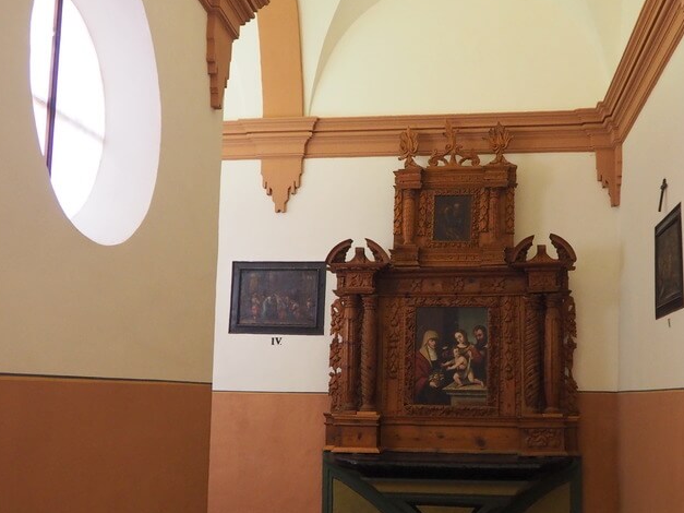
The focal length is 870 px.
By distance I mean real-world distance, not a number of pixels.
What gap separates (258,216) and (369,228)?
1122 mm

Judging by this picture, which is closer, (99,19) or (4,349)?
(4,349)

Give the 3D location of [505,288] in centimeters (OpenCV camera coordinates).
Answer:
(151, 30, 793)

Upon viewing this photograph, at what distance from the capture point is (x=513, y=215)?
8.24 meters

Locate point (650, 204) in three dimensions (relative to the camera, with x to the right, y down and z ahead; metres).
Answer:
(2.39, -0.40, 6.59)

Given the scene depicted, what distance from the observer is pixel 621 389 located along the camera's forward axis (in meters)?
7.63

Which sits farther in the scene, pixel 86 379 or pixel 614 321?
pixel 614 321

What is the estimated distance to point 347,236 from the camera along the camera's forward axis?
856cm

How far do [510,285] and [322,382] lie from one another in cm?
201

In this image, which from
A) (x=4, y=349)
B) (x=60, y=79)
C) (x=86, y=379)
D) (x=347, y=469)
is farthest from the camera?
(x=347, y=469)

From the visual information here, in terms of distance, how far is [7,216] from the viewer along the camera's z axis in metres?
3.29

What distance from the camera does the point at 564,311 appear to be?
308 inches

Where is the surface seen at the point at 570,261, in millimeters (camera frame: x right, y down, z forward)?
(2037, 44, 7646)

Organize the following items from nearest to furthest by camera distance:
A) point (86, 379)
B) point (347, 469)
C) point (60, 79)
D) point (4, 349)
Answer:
1. point (4, 349)
2. point (86, 379)
3. point (60, 79)
4. point (347, 469)

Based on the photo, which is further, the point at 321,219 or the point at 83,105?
the point at 321,219

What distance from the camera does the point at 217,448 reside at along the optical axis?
8344 mm

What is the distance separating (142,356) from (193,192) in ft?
3.84

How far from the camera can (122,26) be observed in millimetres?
4654

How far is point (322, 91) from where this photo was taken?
893 cm

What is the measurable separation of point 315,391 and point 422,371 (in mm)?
1074

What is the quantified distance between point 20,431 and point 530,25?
6.93 metres

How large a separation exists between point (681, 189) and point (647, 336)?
1.51 meters

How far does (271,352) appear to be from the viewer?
8440 mm
